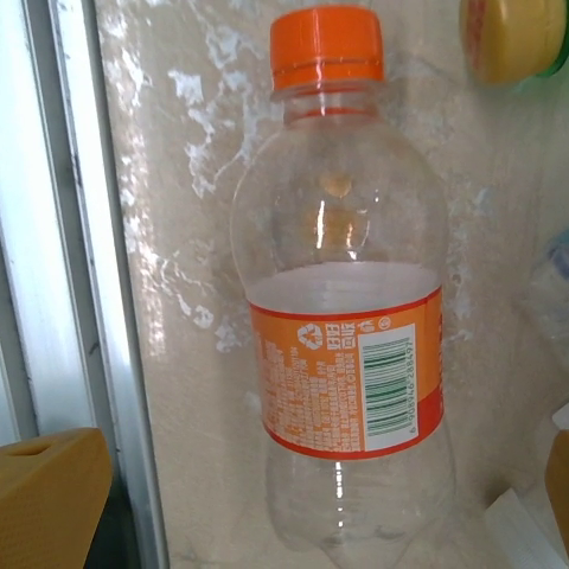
> Taking x as the pixel column, increasing rightward, which object would argmax over x return: the metal rail seen at (43,296) or the yellow cap seen at (522,38)?
The yellow cap.
> If a left-to-right scan line sweeps across the photo, does it pass the gripper before or after the yellow cap seen at (522,38)?
Before.
> If the photo were a map with north at the top, would the yellow cap seen at (522,38) be south of the metal rail seen at (43,296)?
No.
> If this photo were flipped horizontally, would the metal rail seen at (43,296) appear on the left or right side of the gripper?
Right.
